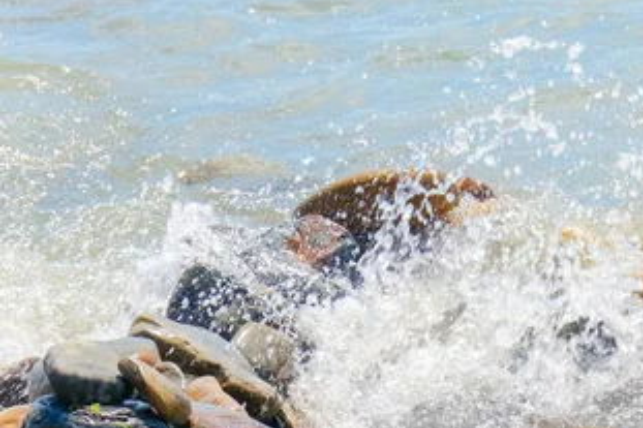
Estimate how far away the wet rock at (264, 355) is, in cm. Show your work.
Edge pixels: (240, 326), (292, 378)
Physical span ≈ 29.0 cm
Span in the image = √((292 − 240)² + (378 − 326)²) = 74 px
Focal length ≈ 3480 px
Depth = focal length × physical span ÷ span in the image = 3480 × 29.0 ÷ 74 = 1363.8 cm
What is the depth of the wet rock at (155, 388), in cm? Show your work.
Edge pixels: (122, 357), (187, 424)
Physical span ≈ 28.6 cm
Span in the image = √((187 − 122)² + (424 − 357)²) = 93 px
Depth = focal length × physical span ÷ span in the image = 3480 × 28.6 ÷ 93 = 1070.2 cm
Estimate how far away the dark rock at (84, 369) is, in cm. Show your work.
Edge pixels: (44, 373), (121, 373)
Physical span ≈ 23.7 cm
Span in the image = 121 − 44 = 77 px
Depth = focal length × physical span ÷ span in the image = 3480 × 23.7 ÷ 77 = 1071.1 cm
